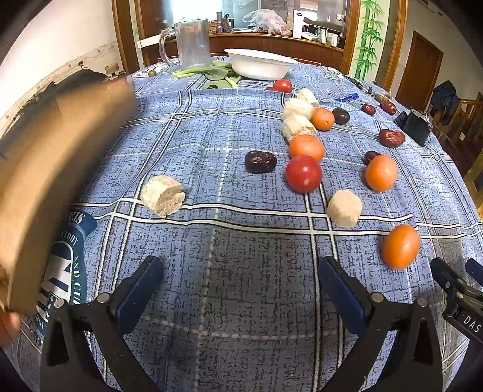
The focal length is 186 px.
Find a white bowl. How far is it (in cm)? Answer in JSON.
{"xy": [259, 64], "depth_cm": 26.4}
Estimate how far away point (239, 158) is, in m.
0.170
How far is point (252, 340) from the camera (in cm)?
8.3
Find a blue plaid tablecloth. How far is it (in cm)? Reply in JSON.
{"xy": [242, 235], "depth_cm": 12.4}
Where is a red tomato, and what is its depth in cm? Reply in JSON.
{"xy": [303, 174], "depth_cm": 12.7}
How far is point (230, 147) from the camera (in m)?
0.179
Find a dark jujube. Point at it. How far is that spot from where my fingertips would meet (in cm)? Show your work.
Where the fingertips would meet: at (240, 251), depth ≈ 13.1 cm
Dark jujube: at (260, 162), depth ≈ 15.0 cm
Ahead = object depth − fingertip depth = 15.0 − 13.1 = 1.9 cm
Right of the fingertips ≈ 1.7 cm
Down from the fingertips ≈ -6.8 cm
Total distance = √(ahead² + right² + down²) = √(1.9² + 1.7² + (-6.8)²) = 7.3 cm
